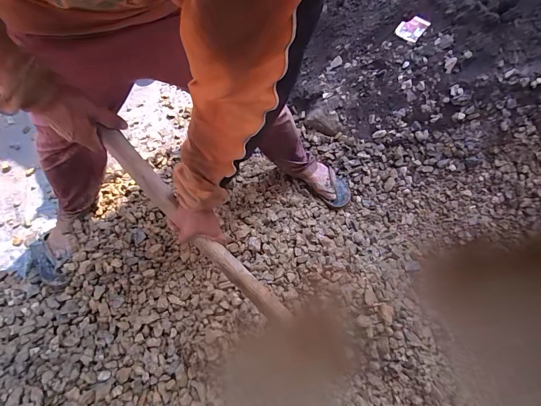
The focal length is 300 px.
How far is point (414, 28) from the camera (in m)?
1.109
